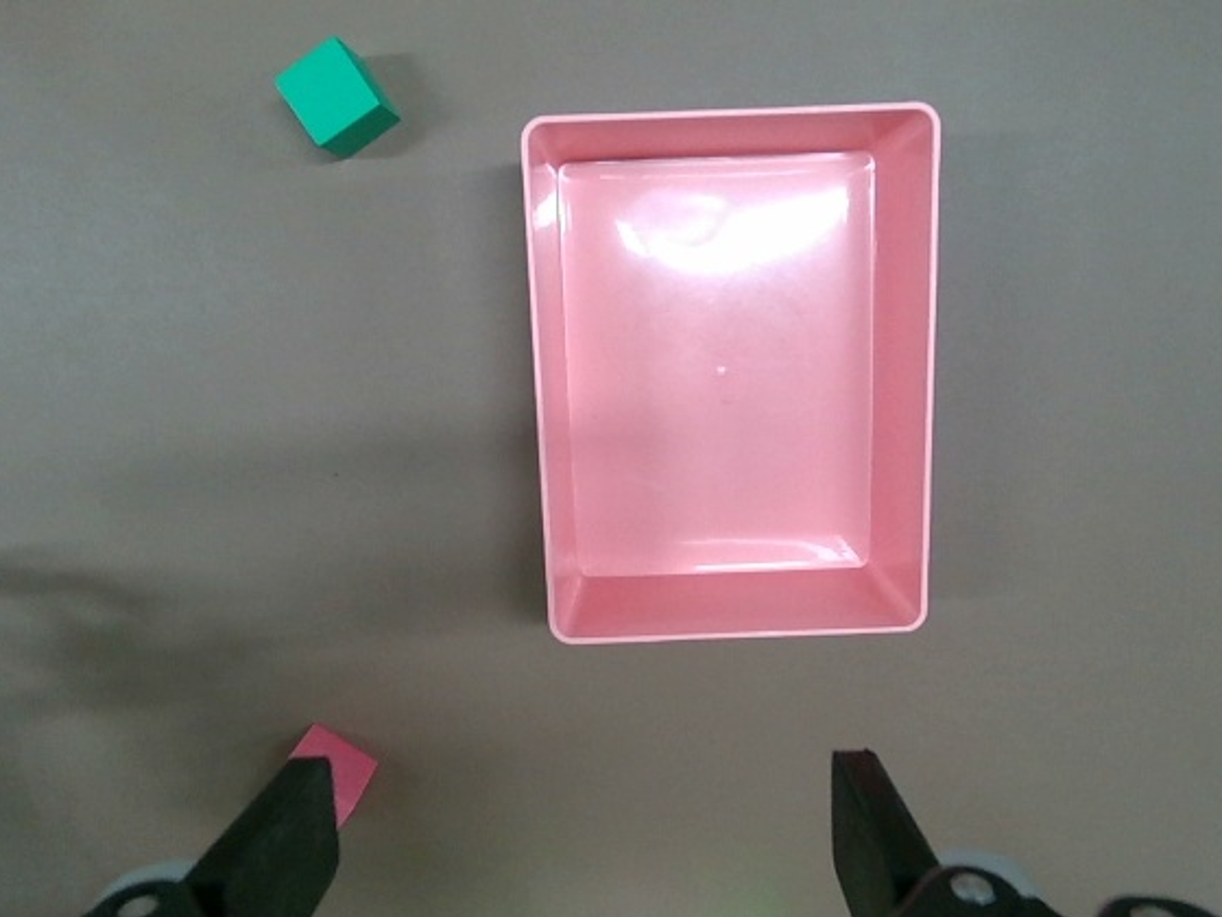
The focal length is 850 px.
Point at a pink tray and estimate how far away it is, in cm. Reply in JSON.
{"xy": [546, 367], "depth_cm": 55.2}
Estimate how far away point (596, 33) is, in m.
0.567
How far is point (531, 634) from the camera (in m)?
0.647
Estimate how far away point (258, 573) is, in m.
0.638
